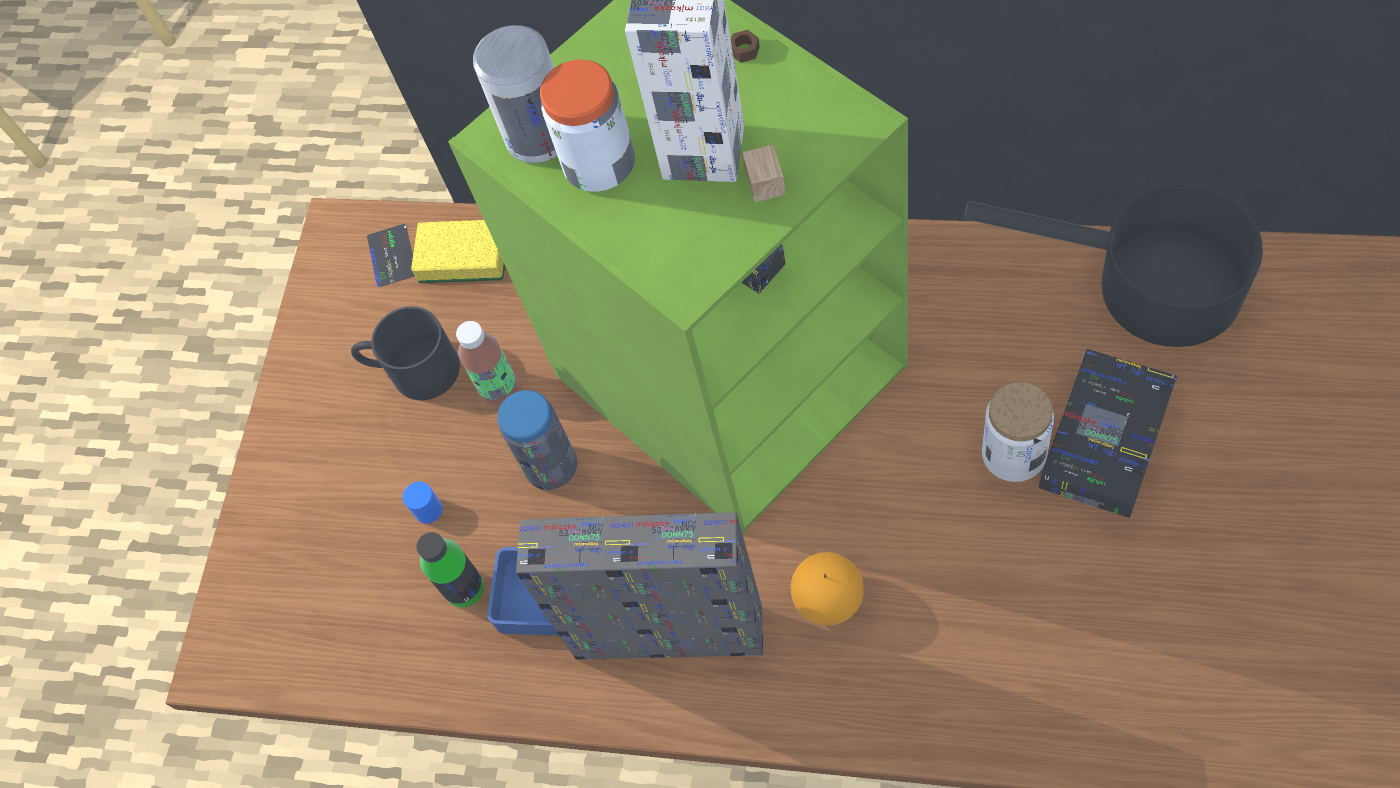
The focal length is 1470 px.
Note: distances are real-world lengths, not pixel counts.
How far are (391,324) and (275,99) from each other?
148.2cm

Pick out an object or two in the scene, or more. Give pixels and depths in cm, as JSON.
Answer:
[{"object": "nut", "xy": [742, 40], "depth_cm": 139.7}, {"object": "mug", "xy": [409, 347], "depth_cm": 185.8}]

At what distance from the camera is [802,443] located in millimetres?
1725

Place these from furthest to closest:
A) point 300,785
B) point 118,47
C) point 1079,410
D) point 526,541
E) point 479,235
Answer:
point 118,47 > point 300,785 > point 479,235 > point 1079,410 > point 526,541

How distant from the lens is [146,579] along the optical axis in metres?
2.615

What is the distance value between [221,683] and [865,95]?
988mm

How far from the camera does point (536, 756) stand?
7.813ft

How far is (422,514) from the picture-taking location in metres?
1.722

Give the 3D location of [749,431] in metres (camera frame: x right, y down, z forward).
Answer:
(0.053, 0.040, 1.566)

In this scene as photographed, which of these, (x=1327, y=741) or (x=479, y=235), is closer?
(x=1327, y=741)

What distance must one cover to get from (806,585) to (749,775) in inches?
33.23

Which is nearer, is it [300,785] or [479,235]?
[479,235]

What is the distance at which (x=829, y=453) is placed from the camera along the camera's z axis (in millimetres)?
1723

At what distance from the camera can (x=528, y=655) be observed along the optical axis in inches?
65.24

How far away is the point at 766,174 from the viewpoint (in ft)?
4.241

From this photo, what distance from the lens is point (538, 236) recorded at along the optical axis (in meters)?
1.399

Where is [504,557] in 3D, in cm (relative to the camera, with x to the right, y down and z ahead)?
(-22.6, 18.9, 169.3)

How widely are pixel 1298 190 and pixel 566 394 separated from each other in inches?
47.64
